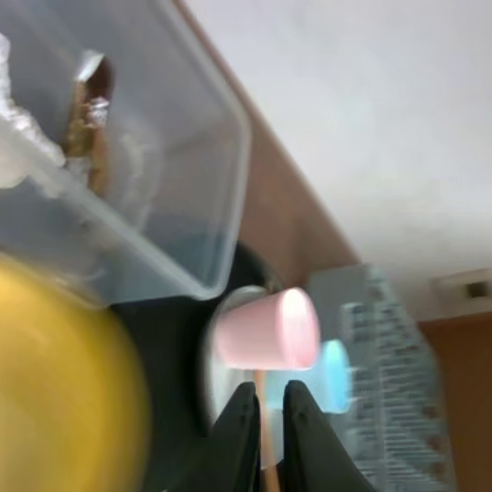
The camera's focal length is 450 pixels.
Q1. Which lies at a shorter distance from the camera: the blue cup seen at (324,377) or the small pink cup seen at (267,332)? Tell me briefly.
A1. The small pink cup, by the look of it.

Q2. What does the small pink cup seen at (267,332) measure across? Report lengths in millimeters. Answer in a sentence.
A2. I'd estimate 67 mm.

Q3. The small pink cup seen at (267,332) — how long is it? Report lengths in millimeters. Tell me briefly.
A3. Approximately 102 mm.

